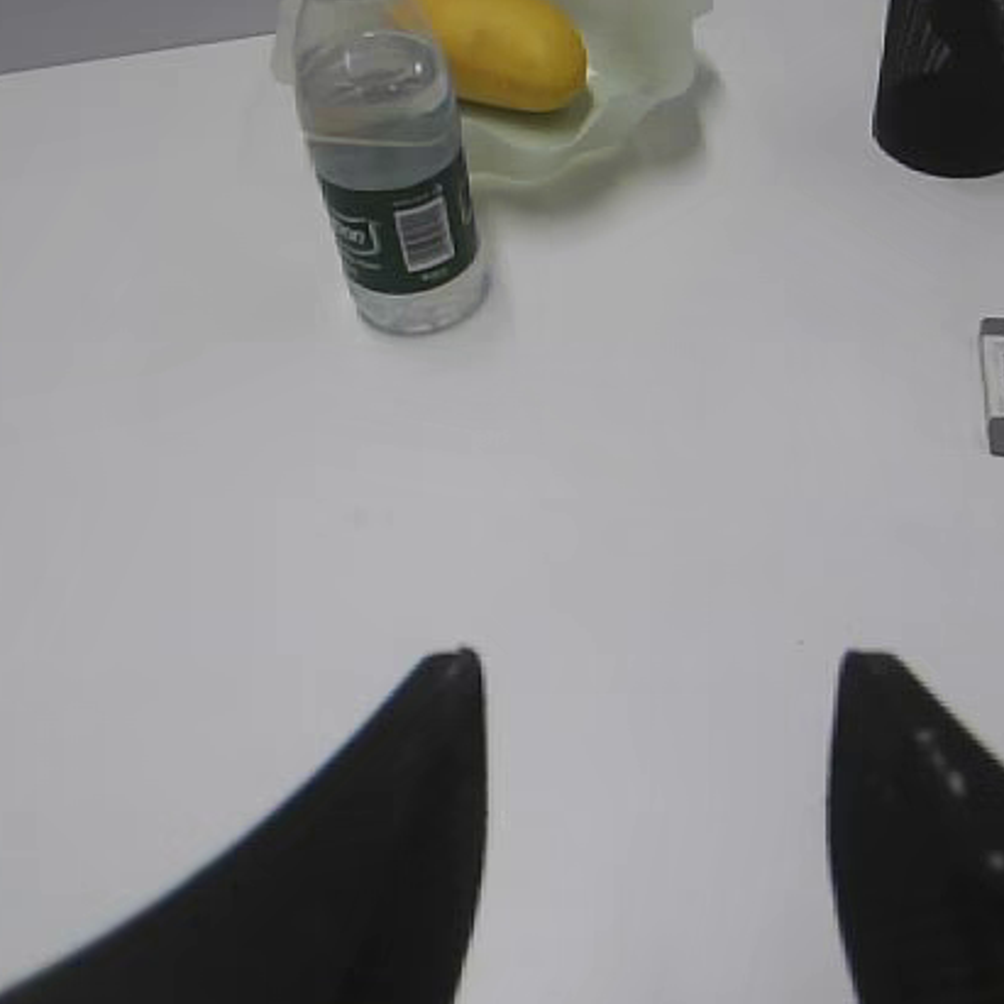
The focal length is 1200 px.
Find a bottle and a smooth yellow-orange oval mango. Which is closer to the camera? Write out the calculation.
Bottle: at (374, 91), depth ~ 41.9 cm
Smooth yellow-orange oval mango: at (511, 45), depth ~ 57.9 cm
Comparison: 41.9 < 57.9
Answer: bottle
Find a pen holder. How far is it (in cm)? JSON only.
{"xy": [973, 37], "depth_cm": 52.0}
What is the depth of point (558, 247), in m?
0.546
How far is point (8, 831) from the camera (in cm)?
36.6
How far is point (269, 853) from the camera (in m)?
0.081
